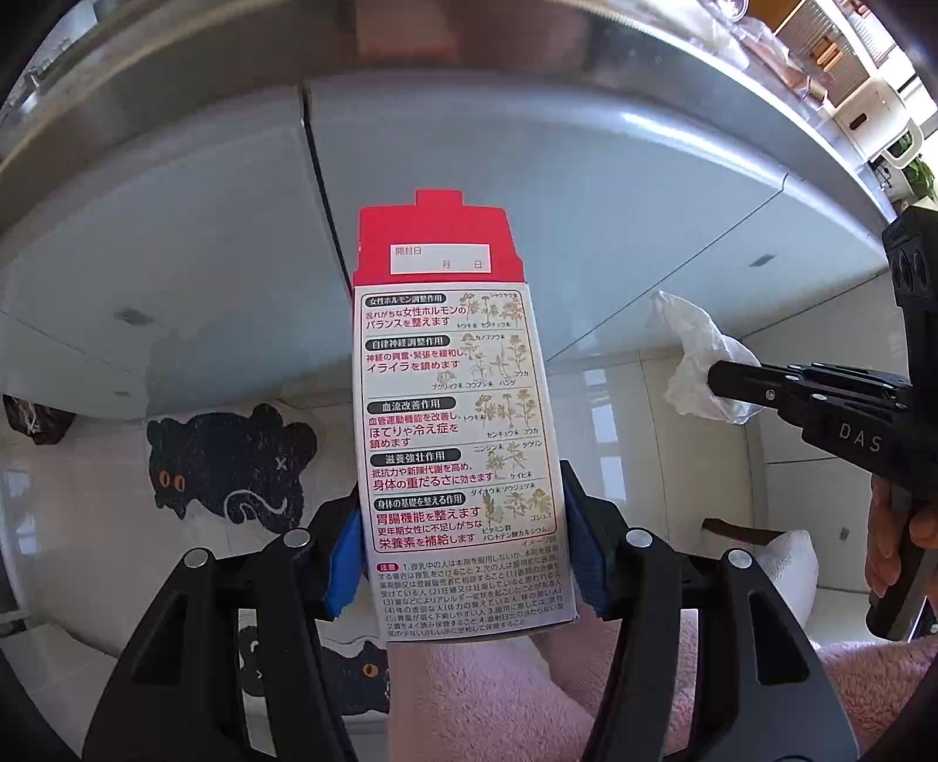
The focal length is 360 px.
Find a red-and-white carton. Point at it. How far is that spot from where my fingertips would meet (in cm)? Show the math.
Where the fingertips would meet: at (468, 471), depth ≈ 13.1 cm
Red-and-white carton: at (458, 422), depth ≈ 9.4 cm
Forward = object depth − fingertip depth = 9.4 − 13.1 = -3.7 cm
Right of the fingertips ≈ -0.3 cm
Down from the fingertips ≈ -2.3 cm
Total distance = √(forward² + right² + down²) = √((-3.7)² + (-0.3)² + (-2.3)²) = 4.4 cm
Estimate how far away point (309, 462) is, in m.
0.754
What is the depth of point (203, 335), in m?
0.333
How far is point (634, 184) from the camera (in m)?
0.212
